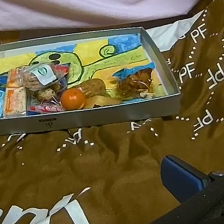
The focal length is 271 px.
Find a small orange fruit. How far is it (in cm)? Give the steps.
Pixel: (73, 99)
Edge pixels: (60, 100), (85, 98)
Span in the image = sqrt((85 - 60)^2 + (100 - 98)^2) = 25 px
Real span: about 3.5 cm
Depth = focal length * real span / span in the image = 271 * 3.5 / 25 = 37.9 cm
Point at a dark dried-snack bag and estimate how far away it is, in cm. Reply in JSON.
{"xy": [135, 79], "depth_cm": 39.7}
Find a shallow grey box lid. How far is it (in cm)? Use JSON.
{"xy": [56, 123], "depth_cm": 36.5}
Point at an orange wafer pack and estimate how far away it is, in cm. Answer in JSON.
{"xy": [15, 100], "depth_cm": 39.6}
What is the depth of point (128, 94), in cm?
39.8
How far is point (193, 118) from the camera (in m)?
0.364
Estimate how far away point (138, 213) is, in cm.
20.8
